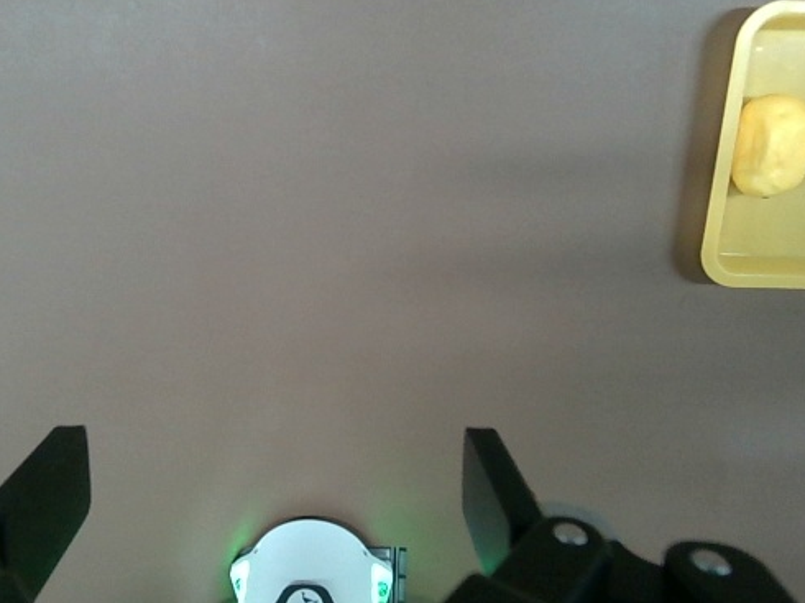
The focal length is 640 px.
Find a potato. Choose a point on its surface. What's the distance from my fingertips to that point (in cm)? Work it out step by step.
Where the fingertips would meet: pixel (277, 469), depth: about 16.4 cm
Potato: pixel (777, 124), depth: about 54.2 cm
Ahead = object depth - fingertip depth = 54.2 - 16.4 = 37.8 cm
Right of the fingertips: about 40.6 cm
Down from the fingertips: about -15.2 cm
Distance = sqrt(ahead^2 + right^2 + down^2) = sqrt(37.8^2 + 40.6^2 + (-15.2)^2) = 57.5 cm
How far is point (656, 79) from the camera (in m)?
0.57
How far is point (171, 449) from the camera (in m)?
0.70
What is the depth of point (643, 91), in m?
0.57
